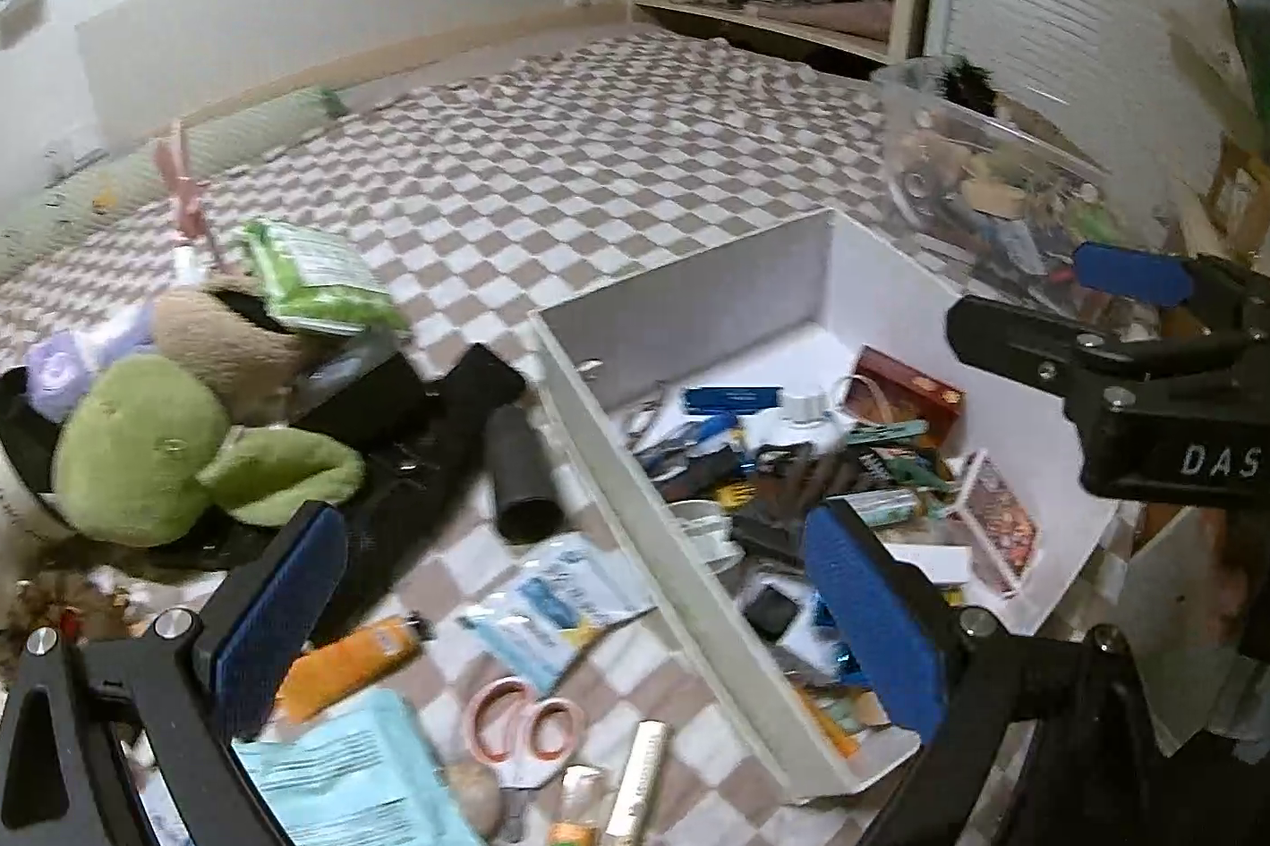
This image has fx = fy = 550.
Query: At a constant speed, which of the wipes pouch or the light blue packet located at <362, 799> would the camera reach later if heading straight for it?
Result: the wipes pouch
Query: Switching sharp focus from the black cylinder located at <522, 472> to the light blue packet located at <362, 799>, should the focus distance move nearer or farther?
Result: nearer
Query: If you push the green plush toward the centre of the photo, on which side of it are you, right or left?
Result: left
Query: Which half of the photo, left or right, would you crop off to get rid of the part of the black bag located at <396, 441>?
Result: left
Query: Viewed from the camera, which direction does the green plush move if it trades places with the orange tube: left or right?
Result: right
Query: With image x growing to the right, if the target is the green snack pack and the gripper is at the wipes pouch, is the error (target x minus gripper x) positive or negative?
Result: negative
